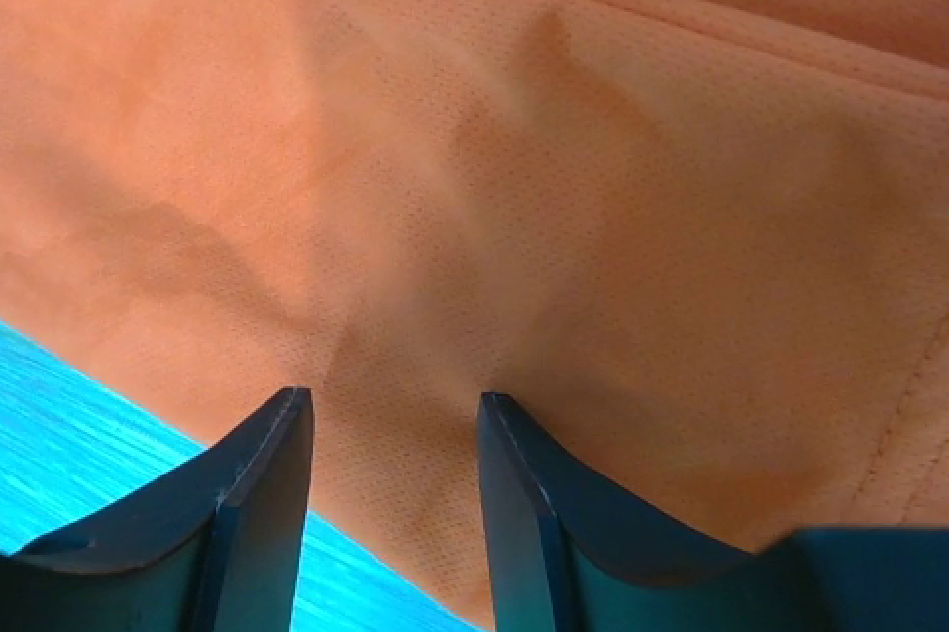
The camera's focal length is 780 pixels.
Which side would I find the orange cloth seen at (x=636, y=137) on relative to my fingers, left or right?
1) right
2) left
1) right
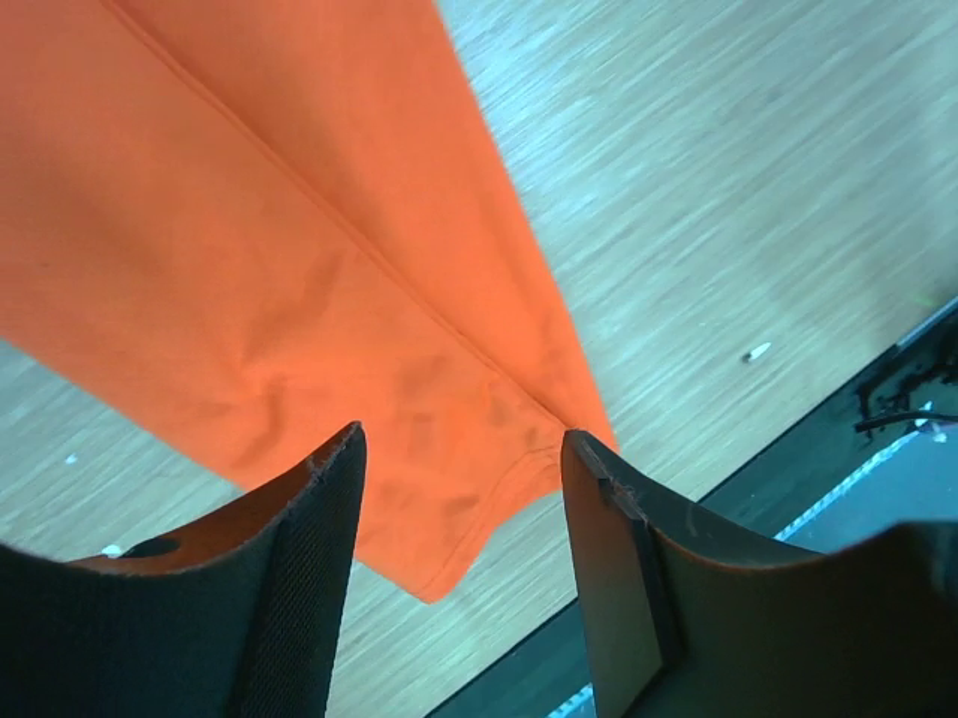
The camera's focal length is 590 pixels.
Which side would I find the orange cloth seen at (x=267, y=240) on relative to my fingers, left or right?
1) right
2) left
2) left
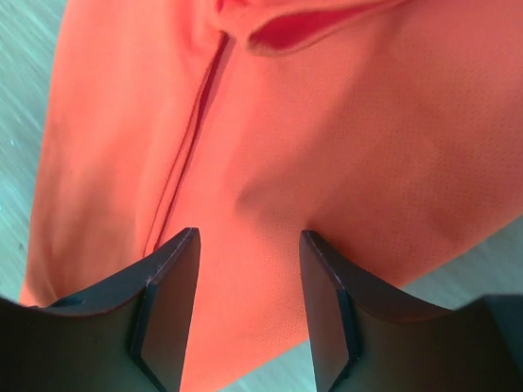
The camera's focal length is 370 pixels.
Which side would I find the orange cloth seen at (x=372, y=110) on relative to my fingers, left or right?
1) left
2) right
2) right
